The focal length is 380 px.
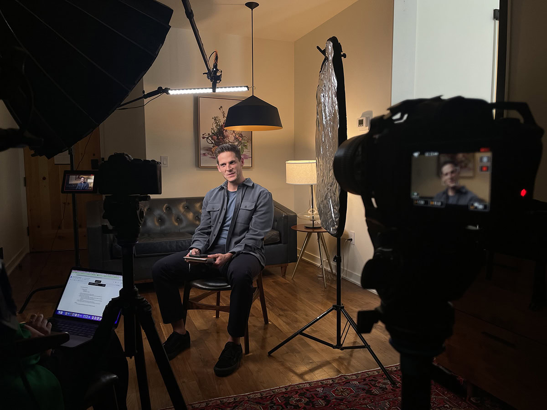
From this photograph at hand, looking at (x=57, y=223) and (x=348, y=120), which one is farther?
(x=57, y=223)

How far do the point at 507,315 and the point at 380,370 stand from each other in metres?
0.77

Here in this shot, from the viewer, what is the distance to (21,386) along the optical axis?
0.72 m

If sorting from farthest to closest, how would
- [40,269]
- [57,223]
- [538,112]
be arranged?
1. [57,223]
2. [40,269]
3. [538,112]

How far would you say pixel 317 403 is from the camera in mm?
1661

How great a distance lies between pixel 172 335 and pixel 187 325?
403 millimetres

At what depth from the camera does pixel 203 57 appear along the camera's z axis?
2906mm

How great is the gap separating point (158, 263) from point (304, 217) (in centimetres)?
204

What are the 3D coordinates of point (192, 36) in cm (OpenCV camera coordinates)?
(-88, -182, 416)

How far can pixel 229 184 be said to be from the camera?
2.54 meters

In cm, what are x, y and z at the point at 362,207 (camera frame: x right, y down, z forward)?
(79, 2, 345)

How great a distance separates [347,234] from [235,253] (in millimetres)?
1693

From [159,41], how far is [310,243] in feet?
12.2

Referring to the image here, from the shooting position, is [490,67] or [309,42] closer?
[490,67]

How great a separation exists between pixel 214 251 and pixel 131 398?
92 cm

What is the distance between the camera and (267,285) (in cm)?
348

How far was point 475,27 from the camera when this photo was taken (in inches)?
105

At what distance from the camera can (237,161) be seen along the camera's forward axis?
246 cm

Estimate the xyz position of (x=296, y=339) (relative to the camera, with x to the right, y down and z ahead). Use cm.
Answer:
(14, 81, 232)

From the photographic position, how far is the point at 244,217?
2.40 meters

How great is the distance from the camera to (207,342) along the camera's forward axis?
7.54 ft

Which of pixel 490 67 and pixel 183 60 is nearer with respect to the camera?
pixel 490 67

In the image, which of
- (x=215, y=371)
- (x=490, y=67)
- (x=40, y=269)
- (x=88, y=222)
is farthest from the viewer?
(x=40, y=269)
